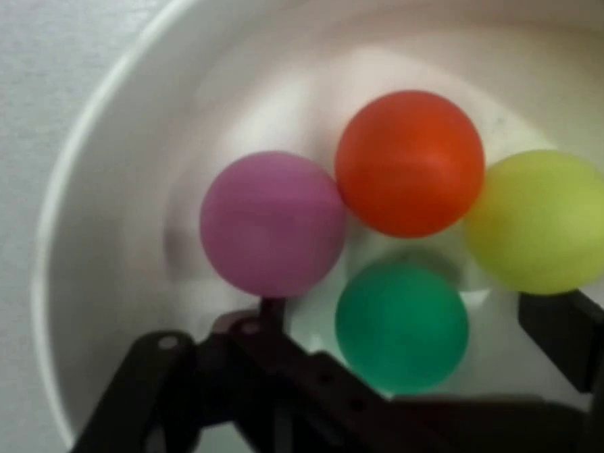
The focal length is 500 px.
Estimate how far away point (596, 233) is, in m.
0.12
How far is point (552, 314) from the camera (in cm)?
14.3
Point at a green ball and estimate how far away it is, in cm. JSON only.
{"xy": [403, 327], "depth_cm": 13.9}
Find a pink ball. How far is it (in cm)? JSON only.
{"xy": [273, 225], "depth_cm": 12.9}
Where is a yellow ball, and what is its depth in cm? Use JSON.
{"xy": [544, 222], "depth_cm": 12.5}
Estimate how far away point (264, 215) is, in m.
0.13
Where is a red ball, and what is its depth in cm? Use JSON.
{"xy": [409, 163], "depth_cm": 12.1}
